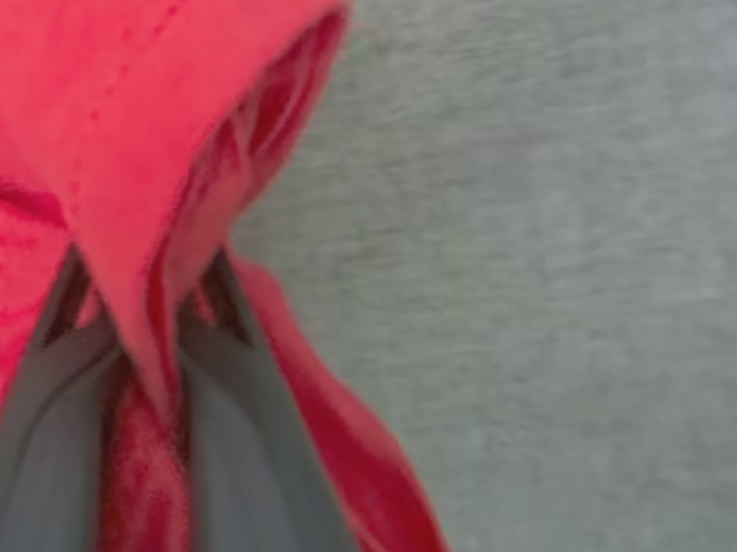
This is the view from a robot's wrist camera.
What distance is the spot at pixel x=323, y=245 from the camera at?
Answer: It's 15 cm away.
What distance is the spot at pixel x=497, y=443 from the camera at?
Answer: It's 16 cm away.
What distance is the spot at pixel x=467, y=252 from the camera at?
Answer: It's 16 cm away.
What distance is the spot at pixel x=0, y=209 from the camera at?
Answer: It's 14 cm away.
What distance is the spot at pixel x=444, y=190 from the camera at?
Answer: It's 15 cm away.
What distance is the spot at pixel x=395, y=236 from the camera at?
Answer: It's 16 cm away.
